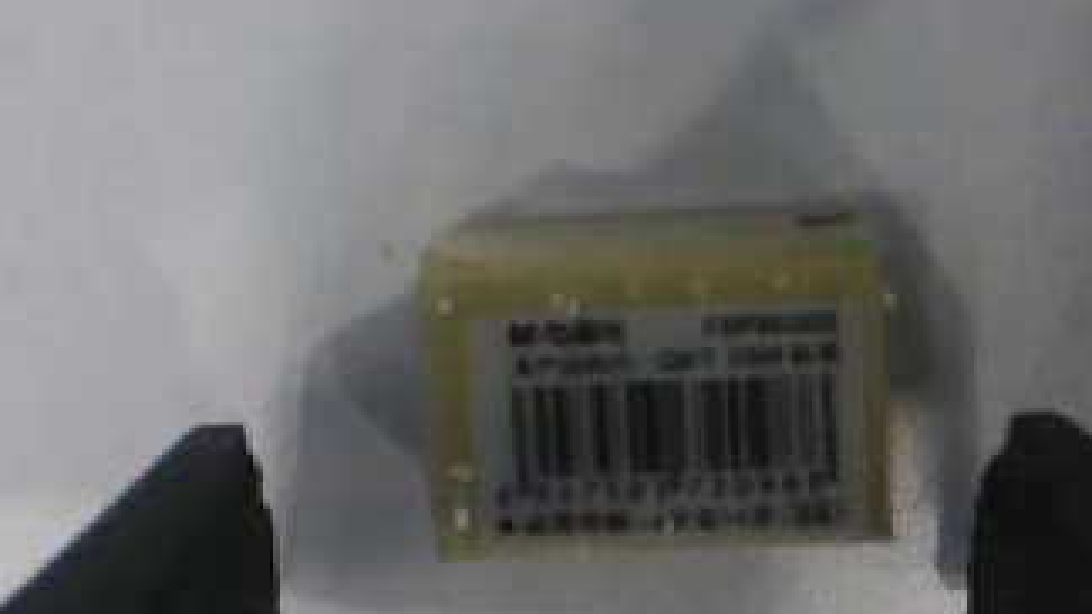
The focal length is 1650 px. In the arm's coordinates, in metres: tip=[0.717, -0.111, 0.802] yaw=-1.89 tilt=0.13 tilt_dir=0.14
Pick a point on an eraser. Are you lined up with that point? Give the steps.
Eraser: pixel (662, 406)
Where the gripper would land: (610, 469)
Error right in the image ≈ 0.003 m
Error up in the image ≈ 0.009 m
Image right, in the arm's axes = (cos(yaw), sin(yaw)) = (cos(-1.89), sin(-1.89)) = (-0.314, -0.949)
Image up, in the arm's axes = (-sin(yaw), cos(yaw)) = (0.949, -0.314)
Move = error right × image right + error up × image up = 0.003 × (-0.314, -0.949) + 0.009 × (0.949, -0.314) = (0.008, -0.006) m
New position = tip + move = (0.717, -0.111) + (0.008, -0.006) = (0.725, -0.117) m
Length of the move = √(0.008² + (-0.006)²) = 0.010 m
Lined up (within 0.02 m)? 0.010 < 0.02, so yes
